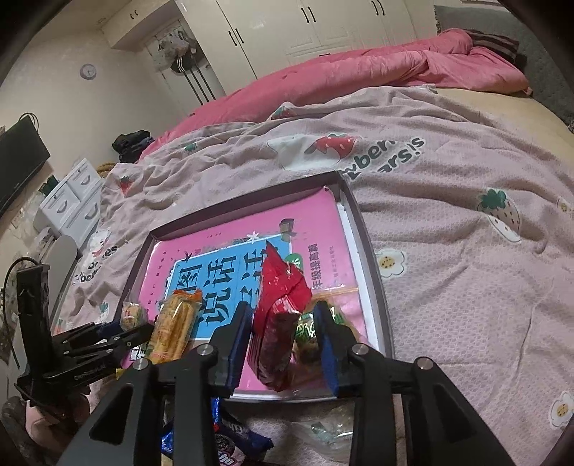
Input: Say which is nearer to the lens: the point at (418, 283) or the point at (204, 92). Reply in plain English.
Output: the point at (418, 283)
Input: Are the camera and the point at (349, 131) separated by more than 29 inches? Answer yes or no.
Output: No.
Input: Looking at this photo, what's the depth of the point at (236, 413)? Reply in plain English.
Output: It's roughly 5.6 inches from the lens.
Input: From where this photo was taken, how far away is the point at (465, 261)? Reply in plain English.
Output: Approximately 5.8 inches.
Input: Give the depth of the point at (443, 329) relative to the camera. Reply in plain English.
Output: About 4.8 inches from the camera.
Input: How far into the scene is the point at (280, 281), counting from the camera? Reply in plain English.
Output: About 3.8 inches from the camera.
